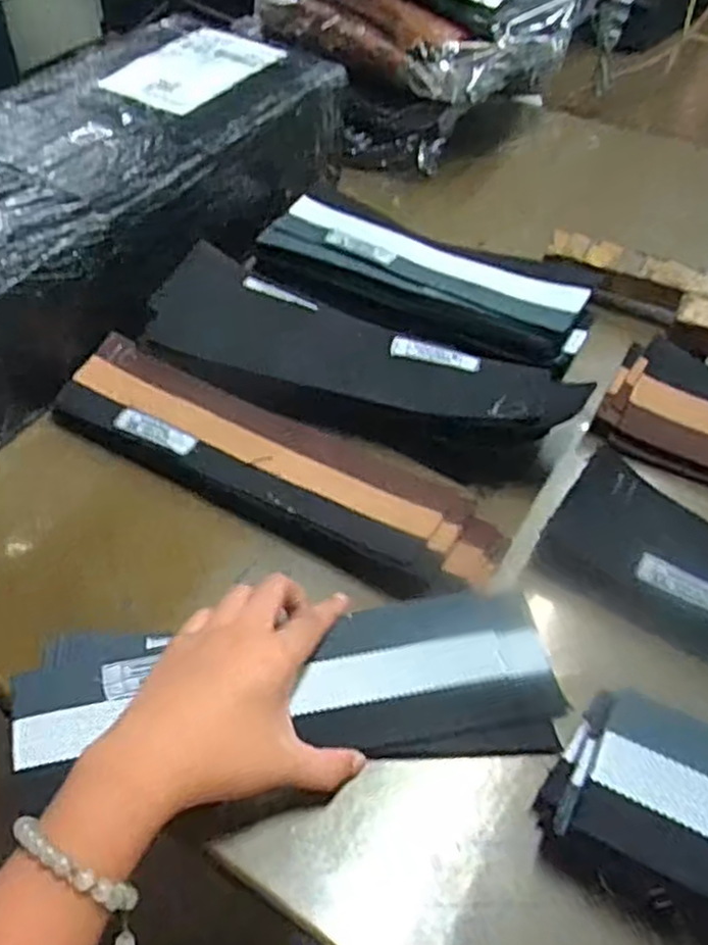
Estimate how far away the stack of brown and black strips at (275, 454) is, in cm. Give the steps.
Endpoints: (83, 365), (493, 574)
Actual size ≈ 31.7 cm
Apparent size = √((493 − 83)² + (574 − 365)²) = 460 px
Focal length ≈ 740 px
Distance from the camera = focal length × actual size ÷ apparent size = 740 × 31.7 ÷ 460 = 51.0 cm
